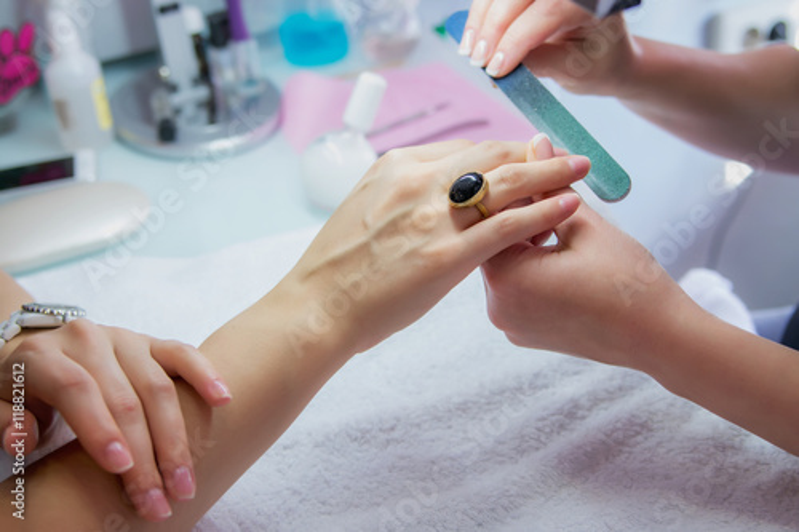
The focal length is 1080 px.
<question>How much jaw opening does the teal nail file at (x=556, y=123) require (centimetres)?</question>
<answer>approx. 2.0 centimetres</answer>
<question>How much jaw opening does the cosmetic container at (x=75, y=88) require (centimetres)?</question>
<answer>approx. 4.8 centimetres</answer>
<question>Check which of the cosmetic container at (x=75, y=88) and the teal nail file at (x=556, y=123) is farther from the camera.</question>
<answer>the cosmetic container</answer>
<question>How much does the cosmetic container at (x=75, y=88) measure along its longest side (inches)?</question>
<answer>approx. 4.9 inches</answer>
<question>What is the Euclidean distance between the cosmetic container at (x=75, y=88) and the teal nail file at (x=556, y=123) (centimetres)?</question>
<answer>approx. 45.0 centimetres</answer>
